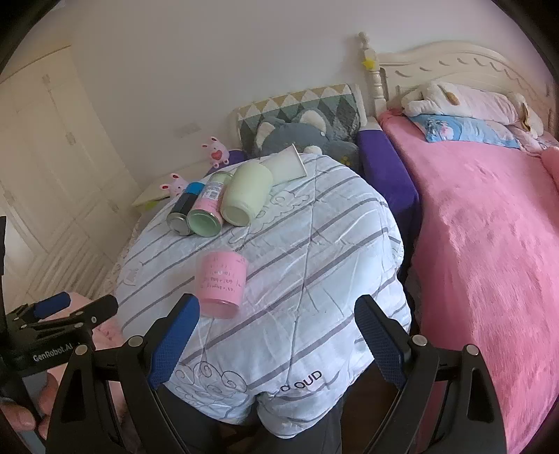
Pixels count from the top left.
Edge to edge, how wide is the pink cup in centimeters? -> around 5.9 cm
